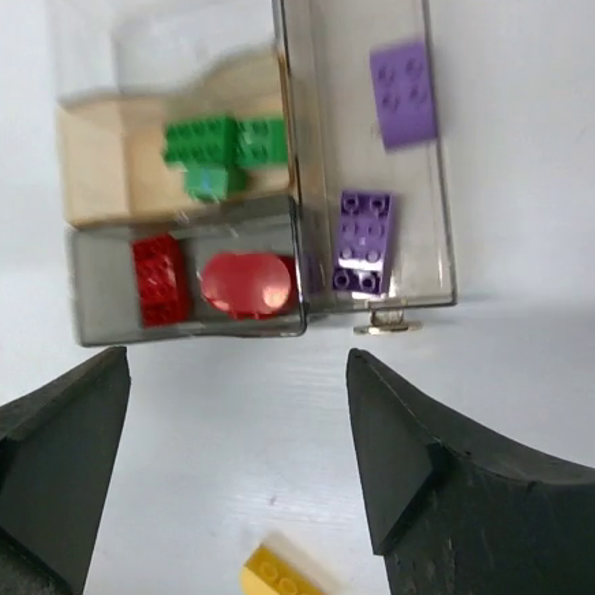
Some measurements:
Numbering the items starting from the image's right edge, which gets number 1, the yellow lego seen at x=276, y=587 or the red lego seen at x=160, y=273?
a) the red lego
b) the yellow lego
b)
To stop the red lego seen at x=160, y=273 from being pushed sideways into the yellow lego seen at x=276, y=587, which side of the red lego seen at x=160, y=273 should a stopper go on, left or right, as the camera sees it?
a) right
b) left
a)
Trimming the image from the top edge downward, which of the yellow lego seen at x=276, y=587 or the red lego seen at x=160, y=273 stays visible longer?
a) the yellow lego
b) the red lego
a)
